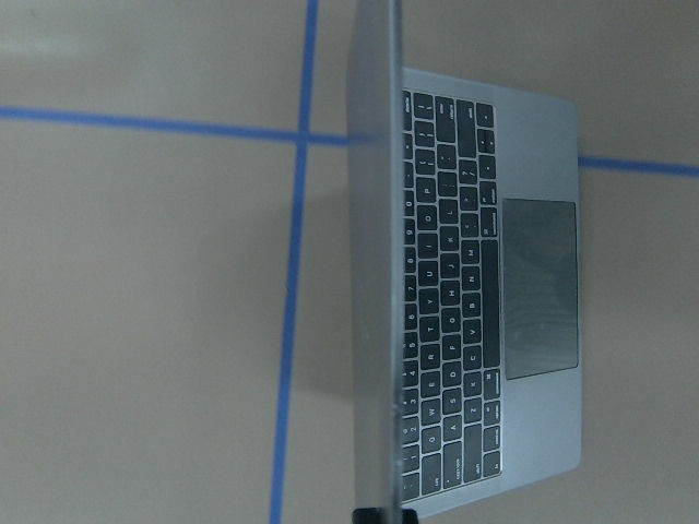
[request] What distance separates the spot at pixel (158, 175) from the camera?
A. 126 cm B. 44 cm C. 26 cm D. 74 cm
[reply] B
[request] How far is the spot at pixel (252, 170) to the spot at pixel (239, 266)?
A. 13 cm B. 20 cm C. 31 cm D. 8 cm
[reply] D
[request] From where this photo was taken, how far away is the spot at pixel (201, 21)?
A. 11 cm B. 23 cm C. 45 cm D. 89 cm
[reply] C
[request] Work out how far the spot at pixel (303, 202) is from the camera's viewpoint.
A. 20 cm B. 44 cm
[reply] B
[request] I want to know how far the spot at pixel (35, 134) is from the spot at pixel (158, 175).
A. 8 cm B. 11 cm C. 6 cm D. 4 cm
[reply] B
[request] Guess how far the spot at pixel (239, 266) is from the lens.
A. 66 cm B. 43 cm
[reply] B
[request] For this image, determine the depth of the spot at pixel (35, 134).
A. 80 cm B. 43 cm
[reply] B
